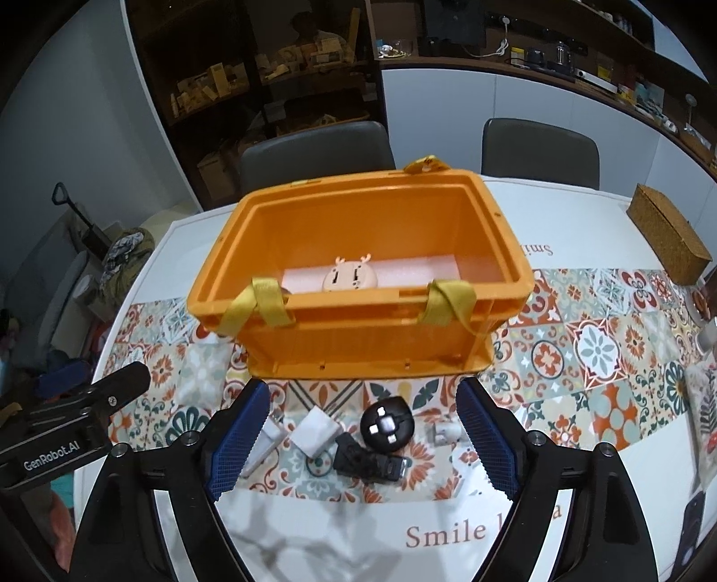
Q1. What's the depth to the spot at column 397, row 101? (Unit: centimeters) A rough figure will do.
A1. 70 centimeters.

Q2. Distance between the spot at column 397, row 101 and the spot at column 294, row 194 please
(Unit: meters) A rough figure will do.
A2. 0.68 meters.

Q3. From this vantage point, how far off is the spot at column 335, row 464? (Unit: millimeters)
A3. 236 millimeters.

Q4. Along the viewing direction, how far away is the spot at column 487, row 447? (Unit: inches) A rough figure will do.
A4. 3 inches.

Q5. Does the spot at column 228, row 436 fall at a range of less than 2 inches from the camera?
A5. No.

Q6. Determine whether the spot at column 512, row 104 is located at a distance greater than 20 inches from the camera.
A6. Yes.

